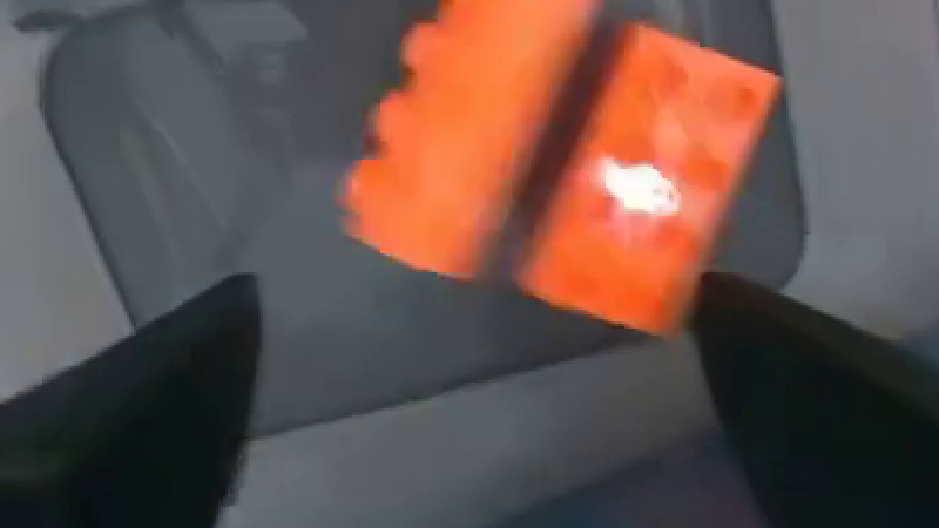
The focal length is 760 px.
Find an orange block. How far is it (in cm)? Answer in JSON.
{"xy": [637, 207], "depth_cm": 15.6}
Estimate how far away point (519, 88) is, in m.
0.136
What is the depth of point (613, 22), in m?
0.175
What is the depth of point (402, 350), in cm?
19.6
